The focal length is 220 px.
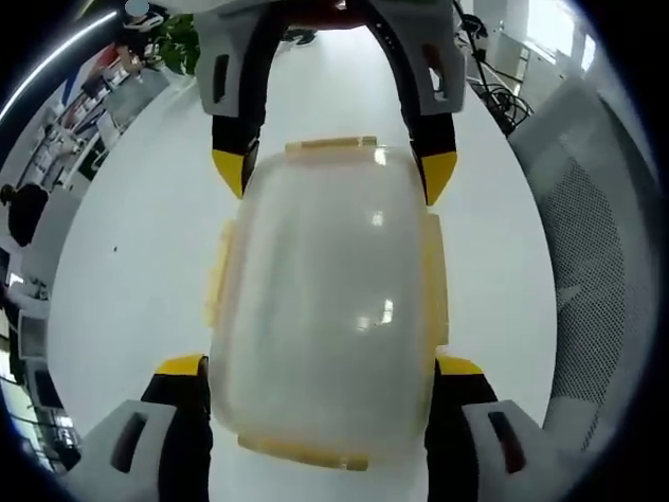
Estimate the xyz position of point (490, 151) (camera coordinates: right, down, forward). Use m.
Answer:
(0.192, -0.122, 0.206)

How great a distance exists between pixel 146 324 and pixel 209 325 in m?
0.11

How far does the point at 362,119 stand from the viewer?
25.1 centimetres

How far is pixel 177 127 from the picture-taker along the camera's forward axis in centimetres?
37.0

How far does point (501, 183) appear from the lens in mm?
188

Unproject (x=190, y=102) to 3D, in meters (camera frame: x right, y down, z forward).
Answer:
(-0.408, -0.426, 0.432)

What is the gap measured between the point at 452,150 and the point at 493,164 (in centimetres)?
16.7

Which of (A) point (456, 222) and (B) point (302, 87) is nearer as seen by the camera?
(A) point (456, 222)

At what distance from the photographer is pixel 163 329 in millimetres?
182

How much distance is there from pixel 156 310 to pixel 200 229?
11.3cm

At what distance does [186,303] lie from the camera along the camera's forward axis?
0.622 ft

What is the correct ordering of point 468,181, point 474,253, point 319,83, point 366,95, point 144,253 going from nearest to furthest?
point 474,253 → point 468,181 → point 144,253 → point 366,95 → point 319,83

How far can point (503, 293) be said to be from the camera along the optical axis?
0.15m

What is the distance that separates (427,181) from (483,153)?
0.571ft

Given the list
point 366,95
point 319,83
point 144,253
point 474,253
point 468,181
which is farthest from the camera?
point 319,83

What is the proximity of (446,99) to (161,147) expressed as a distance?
21.25 inches

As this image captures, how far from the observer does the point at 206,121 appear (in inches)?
13.18

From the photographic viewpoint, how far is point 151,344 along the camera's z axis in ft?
0.58

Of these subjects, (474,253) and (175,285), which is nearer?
(474,253)

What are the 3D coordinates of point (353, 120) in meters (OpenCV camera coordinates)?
(0.024, -0.167, 0.252)

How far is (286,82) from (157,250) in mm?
372

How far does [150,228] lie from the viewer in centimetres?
24.6

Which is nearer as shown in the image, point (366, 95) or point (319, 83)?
point (366, 95)
